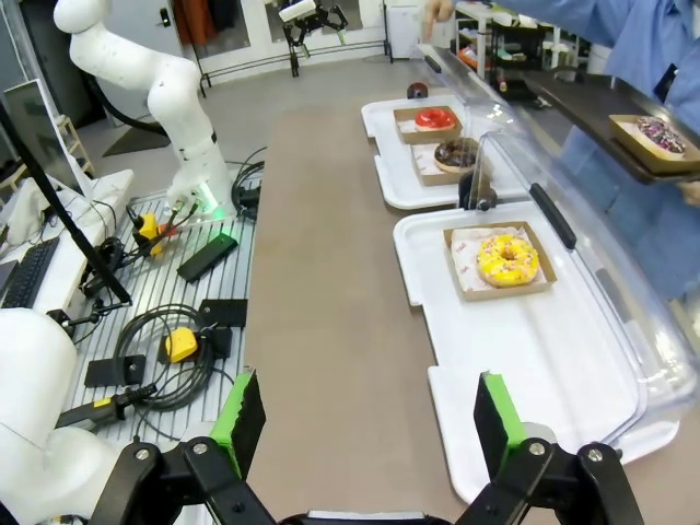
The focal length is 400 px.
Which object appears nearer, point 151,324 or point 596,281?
point 596,281

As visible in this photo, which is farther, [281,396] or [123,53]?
[123,53]

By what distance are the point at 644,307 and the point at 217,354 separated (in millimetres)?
666

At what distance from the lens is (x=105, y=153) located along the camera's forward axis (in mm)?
3343

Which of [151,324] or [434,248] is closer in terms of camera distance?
[434,248]

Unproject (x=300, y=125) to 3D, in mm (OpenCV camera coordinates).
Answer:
(-134, -387, 996)

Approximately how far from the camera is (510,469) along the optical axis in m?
0.082

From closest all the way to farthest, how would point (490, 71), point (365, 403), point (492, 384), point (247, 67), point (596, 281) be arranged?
point (492, 384) < point (596, 281) < point (365, 403) < point (490, 71) < point (247, 67)

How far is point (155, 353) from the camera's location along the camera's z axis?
718mm

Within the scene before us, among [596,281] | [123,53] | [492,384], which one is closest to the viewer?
[492,384]

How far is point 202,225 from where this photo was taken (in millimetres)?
982

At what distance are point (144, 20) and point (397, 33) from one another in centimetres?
272.1

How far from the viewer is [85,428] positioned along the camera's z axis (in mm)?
580

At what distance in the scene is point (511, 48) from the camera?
106.54 inches

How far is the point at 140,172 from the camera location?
113.95 inches

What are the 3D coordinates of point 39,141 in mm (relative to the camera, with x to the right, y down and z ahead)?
(-745, -311, 702)

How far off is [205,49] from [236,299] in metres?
4.154

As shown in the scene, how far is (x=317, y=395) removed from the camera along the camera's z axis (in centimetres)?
47.9

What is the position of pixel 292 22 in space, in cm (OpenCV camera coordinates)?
(-12.7, -54.5, 74.3)

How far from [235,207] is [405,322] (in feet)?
2.064

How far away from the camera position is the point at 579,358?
0.450m

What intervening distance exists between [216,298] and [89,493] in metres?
0.530

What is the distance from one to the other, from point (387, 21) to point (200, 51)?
6.926 ft
